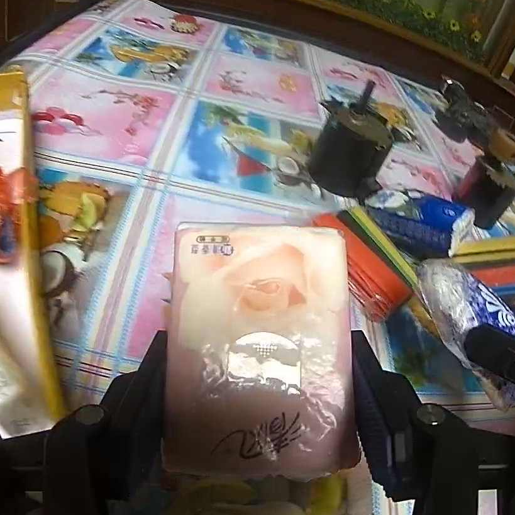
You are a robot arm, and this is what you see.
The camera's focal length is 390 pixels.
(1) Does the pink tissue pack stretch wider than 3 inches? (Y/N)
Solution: N
